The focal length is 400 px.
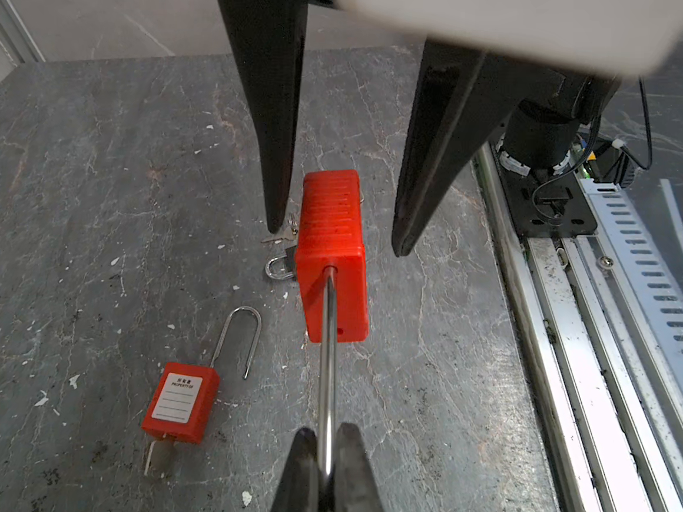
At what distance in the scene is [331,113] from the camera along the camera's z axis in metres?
0.506

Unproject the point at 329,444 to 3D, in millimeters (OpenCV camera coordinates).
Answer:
(-3, 36, 83)

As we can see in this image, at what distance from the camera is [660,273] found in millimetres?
347

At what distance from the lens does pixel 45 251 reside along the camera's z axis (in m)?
0.396

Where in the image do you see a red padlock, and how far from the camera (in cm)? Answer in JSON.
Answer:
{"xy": [332, 256], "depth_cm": 11.1}

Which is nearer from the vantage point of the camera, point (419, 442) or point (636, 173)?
point (419, 442)

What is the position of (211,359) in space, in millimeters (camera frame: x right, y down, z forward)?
(-106, 77, 322)

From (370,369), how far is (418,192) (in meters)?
0.216

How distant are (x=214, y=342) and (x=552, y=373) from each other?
264 millimetres

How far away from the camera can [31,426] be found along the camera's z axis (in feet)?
0.975

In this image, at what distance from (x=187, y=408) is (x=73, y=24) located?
0.690m

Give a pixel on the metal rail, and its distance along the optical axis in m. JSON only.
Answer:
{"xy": [576, 361], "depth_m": 0.310}

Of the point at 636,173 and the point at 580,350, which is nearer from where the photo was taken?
the point at 580,350

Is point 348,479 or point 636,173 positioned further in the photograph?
point 636,173

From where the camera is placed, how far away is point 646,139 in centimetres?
44.4

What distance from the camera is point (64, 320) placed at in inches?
13.74

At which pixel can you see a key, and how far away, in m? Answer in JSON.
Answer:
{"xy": [158, 455], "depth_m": 0.283}

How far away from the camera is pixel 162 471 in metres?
0.277

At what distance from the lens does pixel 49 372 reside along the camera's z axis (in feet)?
1.056

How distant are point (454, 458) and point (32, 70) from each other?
31.33 inches
